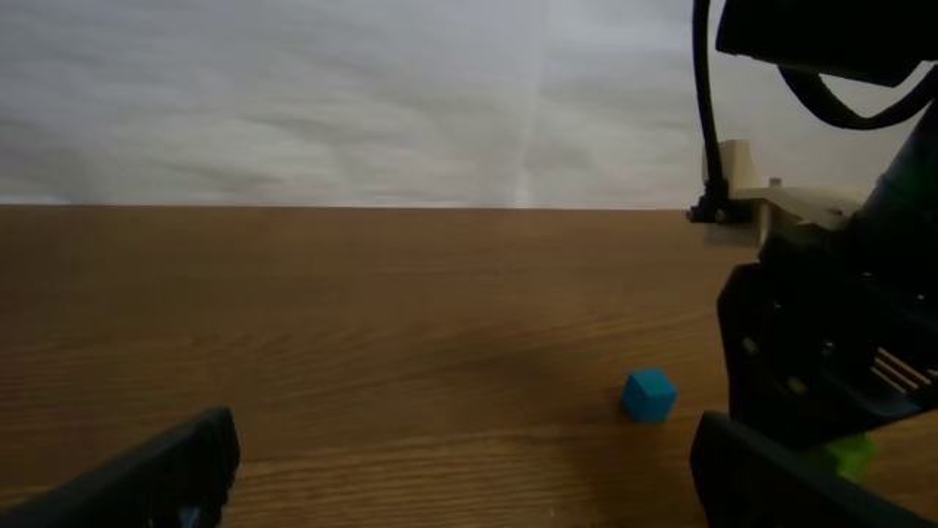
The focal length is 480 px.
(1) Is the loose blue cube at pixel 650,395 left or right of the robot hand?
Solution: Right.
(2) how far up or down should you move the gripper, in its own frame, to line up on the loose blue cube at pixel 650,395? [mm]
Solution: 160 mm down.
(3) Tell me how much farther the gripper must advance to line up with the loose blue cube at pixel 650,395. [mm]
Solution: Approximately 198 mm.
